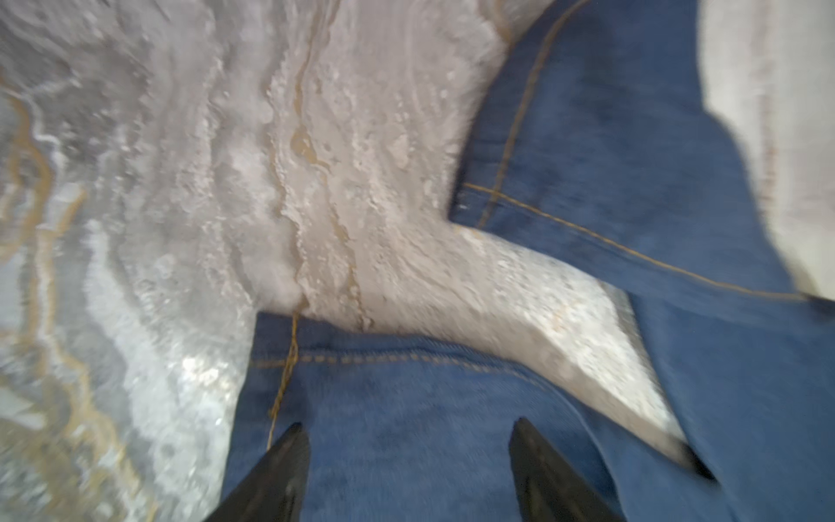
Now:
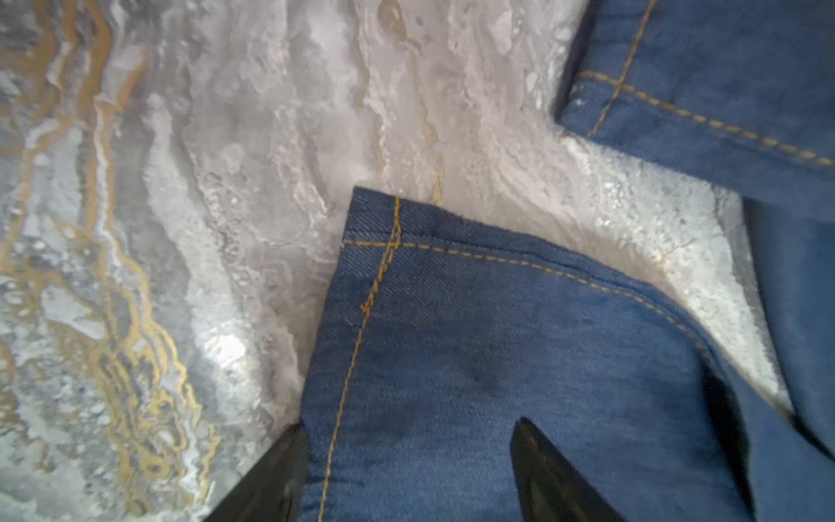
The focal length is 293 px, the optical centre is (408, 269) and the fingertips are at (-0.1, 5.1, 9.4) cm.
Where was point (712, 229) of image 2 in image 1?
[594, 290]
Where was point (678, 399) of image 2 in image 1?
[571, 444]
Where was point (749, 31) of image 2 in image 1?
[585, 159]
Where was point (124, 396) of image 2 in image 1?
[64, 477]
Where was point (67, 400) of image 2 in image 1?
[9, 486]
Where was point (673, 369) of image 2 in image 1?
[564, 419]
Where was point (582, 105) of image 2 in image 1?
[465, 208]
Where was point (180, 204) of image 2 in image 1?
[117, 307]
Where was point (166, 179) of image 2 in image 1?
[103, 288]
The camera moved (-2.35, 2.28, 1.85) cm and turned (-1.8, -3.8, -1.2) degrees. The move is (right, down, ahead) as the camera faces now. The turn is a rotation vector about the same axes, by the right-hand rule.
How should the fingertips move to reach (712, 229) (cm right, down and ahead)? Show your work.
Same point in image 1: (594, 290)
Lens distortion: small
Without the rotation = (594, 290) rotated by (1.8, 3.8, 1.2) degrees = (622, 286)
Shift in x = 622 - 712 = -90 px
Pixels from centre = 622 - 408 = 214 px
Depth = (focal length · move right - pixels from centre · move ahead) / shift = (293 · (-2.35) - 214 · 1.85) / (-90) = (-688.55 - 395.9) / (-90) = -1084.45 / (-90) = 12.0 cm
Right of the camera = (x - centre x) · depth / focal length = (712 - 408) · 12.0 / 293 = 12.5 cm
Down from the camera = (y - centre y) · depth / focal length = (229 - 269) · 12.0 / 293 = -1.6 cm
Offset = (right, down, depth) - fingertips = (12.5, -1.6, 12.0) - (-0.1, 5.1, 9.4) = (12.6, -6.7, 2.6) cm
If I closed now, would that point be between the fingertips? no
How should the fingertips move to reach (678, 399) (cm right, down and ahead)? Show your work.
Same point in image 1: (571, 444)
Lens distortion: small
Without the rotation = (571, 444) rotated by (1.8, 3.8, 1.2) degrees = (590, 442)
Shift in x = 590 - 678 = -88 px
Pixels from centre = 590 - 408 = 182 px
Depth = (focal length · move right - pixels from centre · move ahead) / shift = (293 · (-2.35) - 182 · 1.85) / (-88) = (-688.55 - 336.7) / (-88) = -1025.25 / (-88) = 11.7 cm
Right of the camera ≈ 10.8 cm
Down from the camera ≈ 4.9 cm
Offset = (right, down, depth) - fingertips = (10.8, 4.9, 11.7) - (-0.1, 5.1, 9.4) = (10.9, -0.2, 2.3) cm
If I closed now, would that point be between the fingertips? no
